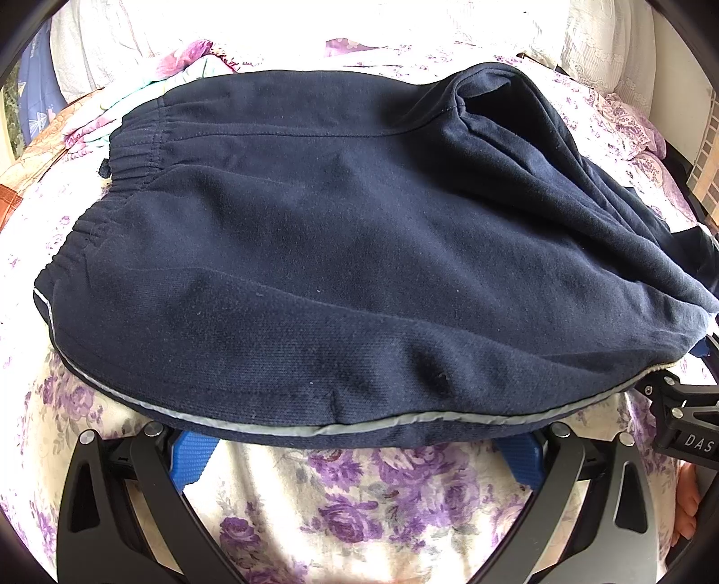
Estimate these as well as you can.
Measure how much further back the spot at pixel [474, 143] is relative to the spot at pixel [144, 338].
[A] 8 centimetres
[B] 4 centimetres
[C] 2 centimetres
-> A
What's the camera depth reading for the spot at pixel [201, 276]?
[A] 32 centimetres
[B] 10 centimetres
[C] 5 centimetres
[D] 18 centimetres
-> B
From where this photo was taken, how far away is the spot at pixel [454, 382]?
[A] 8 centimetres
[B] 5 centimetres
[C] 12 centimetres
[D] 20 centimetres
-> A
The spot at pixel [386, 192] is how far from the camera?
[A] 16 centimetres
[B] 30 centimetres
[C] 8 centimetres
[D] 4 centimetres
-> A
Camera distance of the spot at pixel [244, 507]?
[A] 8 centimetres
[B] 13 centimetres
[C] 5 centimetres
-> A
Camera distance of the spot at pixel [282, 413]?
[A] 7 centimetres
[B] 4 centimetres
-> A
